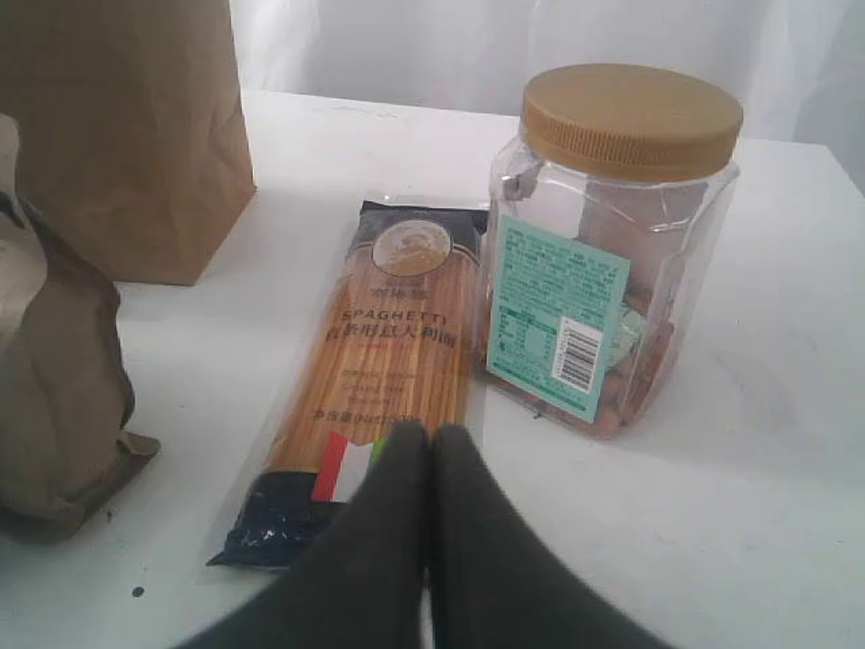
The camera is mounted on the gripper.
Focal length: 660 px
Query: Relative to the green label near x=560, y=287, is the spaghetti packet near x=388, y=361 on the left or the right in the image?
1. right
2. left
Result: 2
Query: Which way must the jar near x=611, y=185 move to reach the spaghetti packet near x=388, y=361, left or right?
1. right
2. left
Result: 2
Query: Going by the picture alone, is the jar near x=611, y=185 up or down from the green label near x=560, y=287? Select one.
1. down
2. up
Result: 2
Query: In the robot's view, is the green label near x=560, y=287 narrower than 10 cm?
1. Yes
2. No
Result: 1
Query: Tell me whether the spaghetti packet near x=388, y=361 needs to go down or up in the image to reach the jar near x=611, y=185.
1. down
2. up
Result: 2
